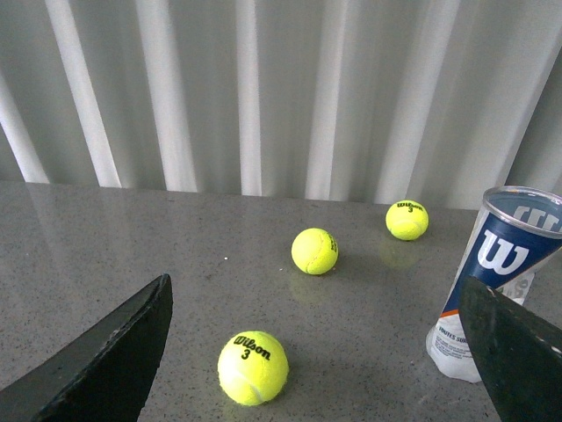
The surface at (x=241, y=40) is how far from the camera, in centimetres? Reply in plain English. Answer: The surface at (x=241, y=40) has a depth from the camera of 55.5 centimetres.
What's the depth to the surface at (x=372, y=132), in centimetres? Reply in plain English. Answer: From the lens, the surface at (x=372, y=132) is about 64.5 centimetres away.
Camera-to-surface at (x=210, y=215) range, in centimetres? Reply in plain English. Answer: Along the camera's viewing axis, the surface at (x=210, y=215) is 64.5 centimetres out.
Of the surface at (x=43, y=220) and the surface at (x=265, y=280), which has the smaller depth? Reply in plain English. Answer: Depth-wise, of the surface at (x=43, y=220) and the surface at (x=265, y=280), the nearer is the surface at (x=265, y=280).
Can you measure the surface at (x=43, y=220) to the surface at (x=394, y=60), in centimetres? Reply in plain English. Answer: Measured point to point, the surface at (x=43, y=220) and the surface at (x=394, y=60) are 65.7 centimetres apart.
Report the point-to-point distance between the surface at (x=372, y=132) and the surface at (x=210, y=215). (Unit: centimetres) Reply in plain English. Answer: The distance from the surface at (x=372, y=132) to the surface at (x=210, y=215) is 33.6 centimetres.
